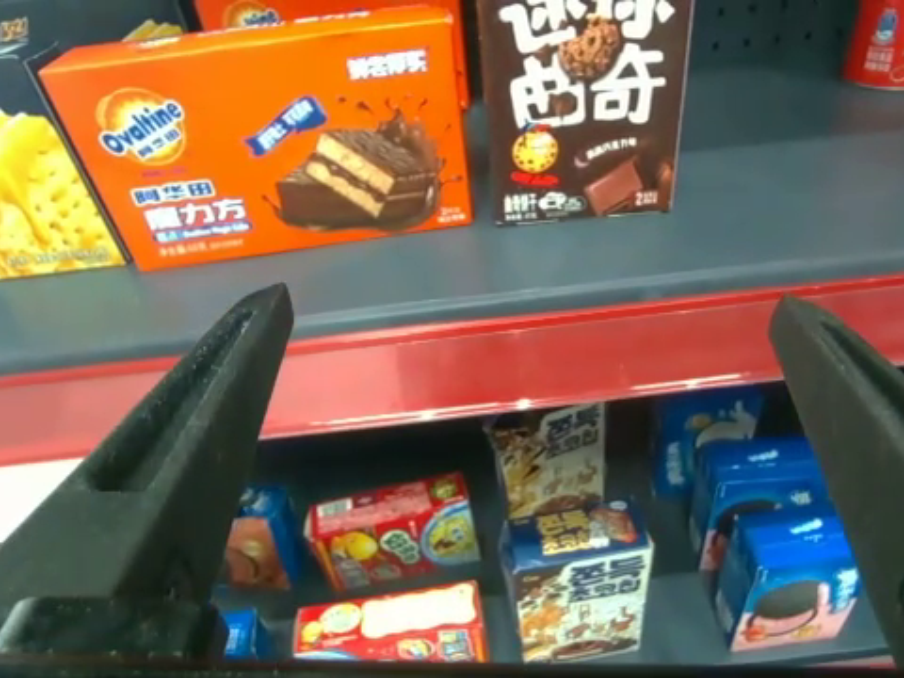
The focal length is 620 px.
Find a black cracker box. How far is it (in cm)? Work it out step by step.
Pixel: (584, 57)
Edge pixels: (488, 112), (680, 112)
Size in the image = 680 - 488 = 192 px
Actual size ≈ 9.0 cm
Distance = focal length × actual size / size in the image = 620 × 9.0 / 192 = 29.1 cm
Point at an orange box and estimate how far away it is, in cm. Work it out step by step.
Pixel: (266, 138)
Edge pixels: (83, 162), (461, 116)
Size in the image = √((461 - 83)² + (162 - 116)²) = 381 px
Actual size ≈ 17.4 cm
Distance = focal length × actual size / size in the image = 620 × 17.4 / 381 = 28.3 cm
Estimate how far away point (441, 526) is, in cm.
58.7
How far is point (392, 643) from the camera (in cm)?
49.0
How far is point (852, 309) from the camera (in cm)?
26.5
